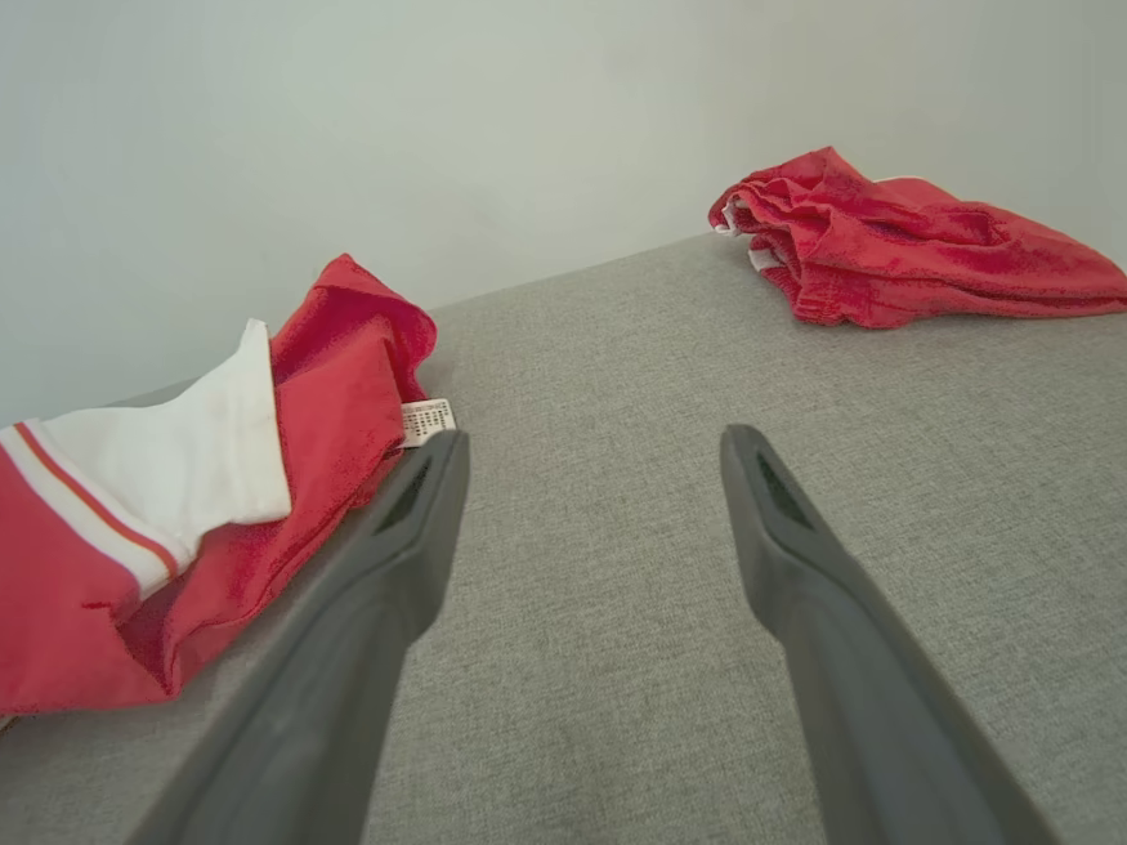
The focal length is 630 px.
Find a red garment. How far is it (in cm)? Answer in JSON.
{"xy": [882, 254], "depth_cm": 27.6}
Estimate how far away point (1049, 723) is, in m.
0.154
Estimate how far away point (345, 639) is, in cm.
6.9
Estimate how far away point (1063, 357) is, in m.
0.259
